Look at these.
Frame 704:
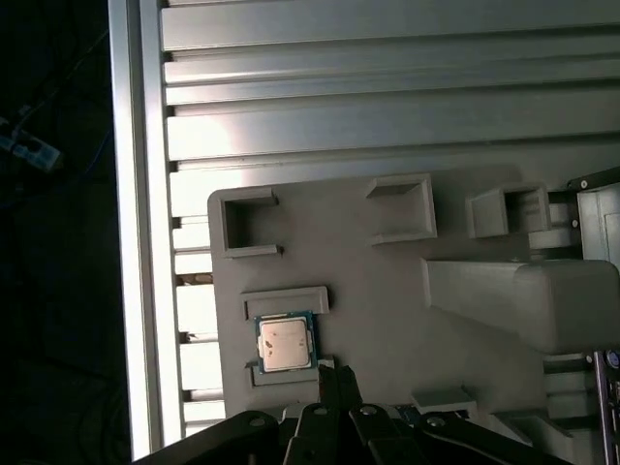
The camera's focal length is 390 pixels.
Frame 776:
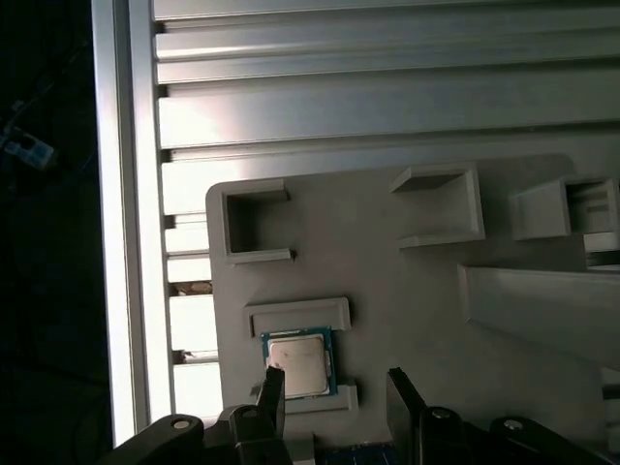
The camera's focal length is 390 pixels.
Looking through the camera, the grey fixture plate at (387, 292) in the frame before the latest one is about 257 mm away.
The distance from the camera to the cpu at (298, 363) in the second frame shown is 203 mm.
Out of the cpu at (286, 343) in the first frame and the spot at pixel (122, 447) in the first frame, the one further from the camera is the spot at pixel (122, 447) in the first frame.
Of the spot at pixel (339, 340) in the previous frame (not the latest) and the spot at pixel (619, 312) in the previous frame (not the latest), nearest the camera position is the spot at pixel (619, 312) in the previous frame (not the latest).
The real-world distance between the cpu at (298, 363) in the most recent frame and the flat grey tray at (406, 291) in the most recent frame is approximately 72 mm.
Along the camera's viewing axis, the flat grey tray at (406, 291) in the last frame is 218 mm out.
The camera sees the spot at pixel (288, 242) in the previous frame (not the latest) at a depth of 258 mm.
